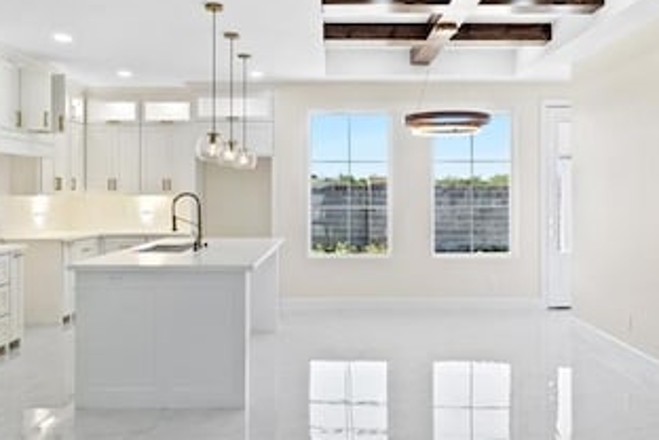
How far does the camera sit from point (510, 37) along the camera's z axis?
735 centimetres

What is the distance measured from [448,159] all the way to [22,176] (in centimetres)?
466

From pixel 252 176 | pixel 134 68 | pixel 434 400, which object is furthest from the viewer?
pixel 252 176

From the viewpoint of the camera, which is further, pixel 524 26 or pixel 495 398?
pixel 524 26

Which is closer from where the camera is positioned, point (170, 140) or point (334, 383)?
point (334, 383)

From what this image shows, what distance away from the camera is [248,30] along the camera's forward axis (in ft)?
20.2

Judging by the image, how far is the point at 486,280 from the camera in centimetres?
907

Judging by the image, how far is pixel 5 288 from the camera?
6450mm

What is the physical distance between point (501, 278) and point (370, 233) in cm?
158

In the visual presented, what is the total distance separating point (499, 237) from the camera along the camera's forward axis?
913 cm

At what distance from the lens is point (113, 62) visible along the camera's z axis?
25.0 ft

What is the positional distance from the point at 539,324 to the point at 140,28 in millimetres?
4823

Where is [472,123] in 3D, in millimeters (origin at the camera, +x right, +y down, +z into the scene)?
(1186, -807, 6540)

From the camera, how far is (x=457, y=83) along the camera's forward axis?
897 centimetres

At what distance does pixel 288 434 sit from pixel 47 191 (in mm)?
4757

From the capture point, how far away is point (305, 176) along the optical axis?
902cm

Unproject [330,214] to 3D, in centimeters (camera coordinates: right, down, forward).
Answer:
(1, -7, 910)

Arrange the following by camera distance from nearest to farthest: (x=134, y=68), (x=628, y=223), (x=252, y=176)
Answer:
(x=628, y=223), (x=134, y=68), (x=252, y=176)

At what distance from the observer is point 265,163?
31.1ft

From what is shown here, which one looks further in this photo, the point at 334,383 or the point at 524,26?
the point at 524,26

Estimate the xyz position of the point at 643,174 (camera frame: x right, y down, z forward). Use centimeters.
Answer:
(238, -35, 600)

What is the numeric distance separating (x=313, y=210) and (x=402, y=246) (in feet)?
3.61

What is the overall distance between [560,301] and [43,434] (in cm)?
629
